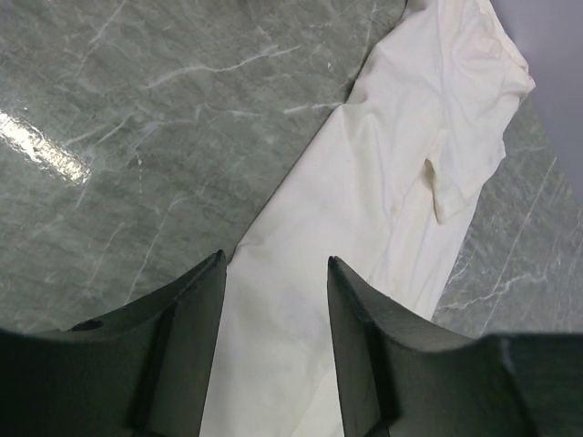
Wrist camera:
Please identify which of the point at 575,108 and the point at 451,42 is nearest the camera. point at 451,42
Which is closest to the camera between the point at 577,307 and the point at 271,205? point at 271,205
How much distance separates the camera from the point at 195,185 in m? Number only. 0.233
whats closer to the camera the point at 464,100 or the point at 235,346 point at 235,346
